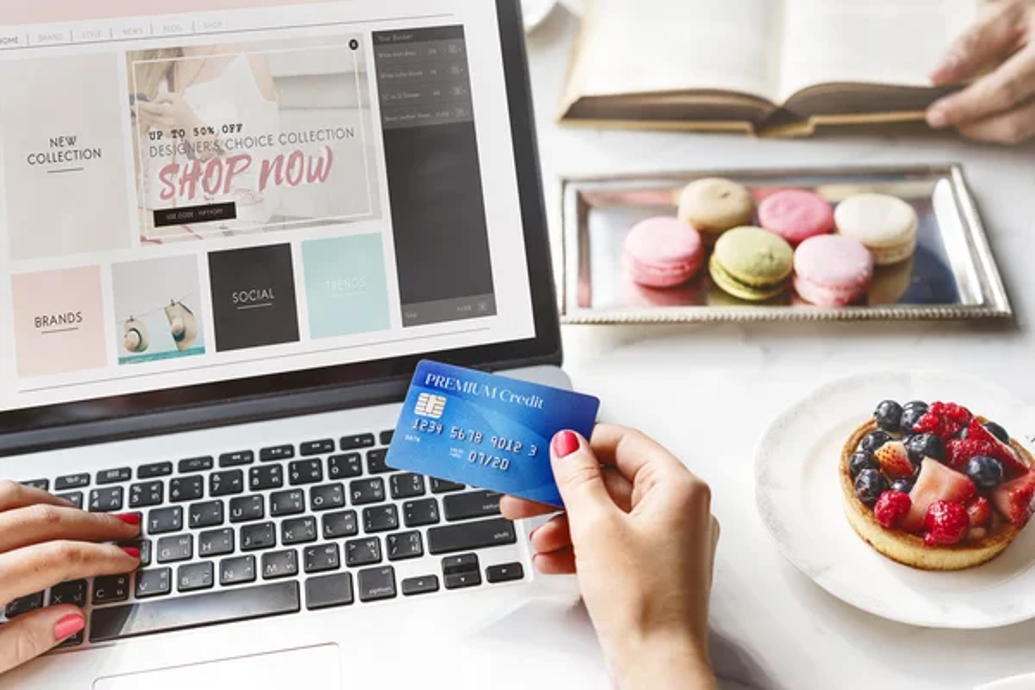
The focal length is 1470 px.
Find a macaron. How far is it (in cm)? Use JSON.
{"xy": [751, 263], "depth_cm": 77.7}
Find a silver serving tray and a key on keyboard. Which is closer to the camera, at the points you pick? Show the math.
Silver serving tray: pixel (892, 290), depth ≈ 78.8 cm
Key on keyboard: pixel (195, 611), depth ≈ 67.0 cm
Comparison: 67.0 < 78.8
Closer: key on keyboard
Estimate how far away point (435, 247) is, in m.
0.718
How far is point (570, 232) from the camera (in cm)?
81.8
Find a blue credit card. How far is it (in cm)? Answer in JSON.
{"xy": [487, 430], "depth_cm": 65.7}
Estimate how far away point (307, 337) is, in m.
0.716
